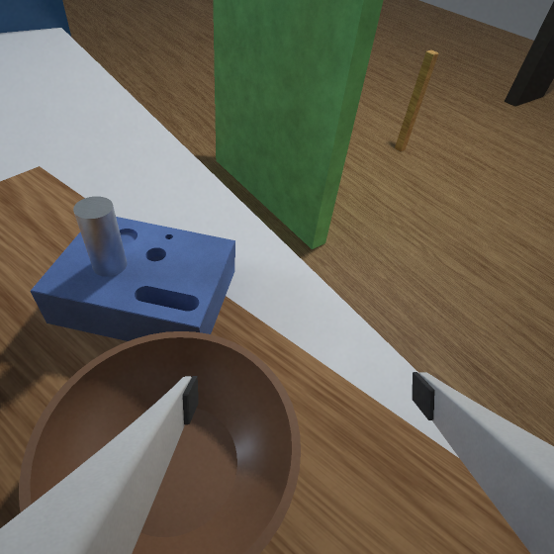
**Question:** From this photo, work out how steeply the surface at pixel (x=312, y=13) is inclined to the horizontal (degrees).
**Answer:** 90

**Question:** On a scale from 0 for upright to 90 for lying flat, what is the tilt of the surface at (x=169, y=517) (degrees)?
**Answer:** 90

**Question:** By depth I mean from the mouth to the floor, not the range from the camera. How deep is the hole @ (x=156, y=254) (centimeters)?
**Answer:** 0.8

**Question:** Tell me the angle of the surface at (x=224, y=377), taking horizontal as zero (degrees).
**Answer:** 49

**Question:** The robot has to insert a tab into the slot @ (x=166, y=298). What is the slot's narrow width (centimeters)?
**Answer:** 1.2

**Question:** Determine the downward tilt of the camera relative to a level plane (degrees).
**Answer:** 46

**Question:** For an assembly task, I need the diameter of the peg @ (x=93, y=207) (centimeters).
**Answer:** 2.1

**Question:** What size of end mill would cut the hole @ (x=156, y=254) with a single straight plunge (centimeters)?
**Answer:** 1.3

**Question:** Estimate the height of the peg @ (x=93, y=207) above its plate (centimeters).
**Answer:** 4.5

